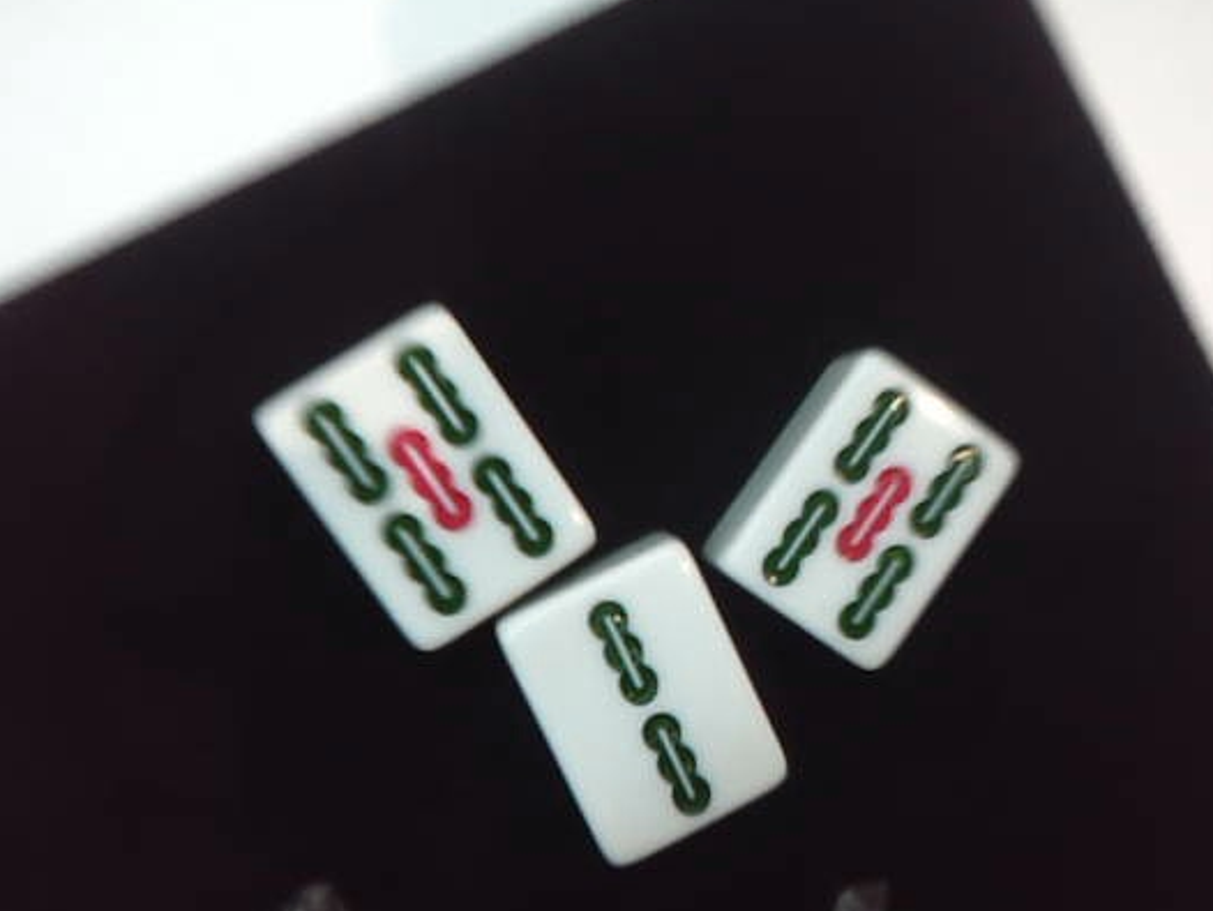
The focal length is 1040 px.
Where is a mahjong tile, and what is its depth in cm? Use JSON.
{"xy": [404, 441], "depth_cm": 15.5}
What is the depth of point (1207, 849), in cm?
20.5
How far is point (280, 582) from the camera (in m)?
0.174
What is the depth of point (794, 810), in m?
0.191
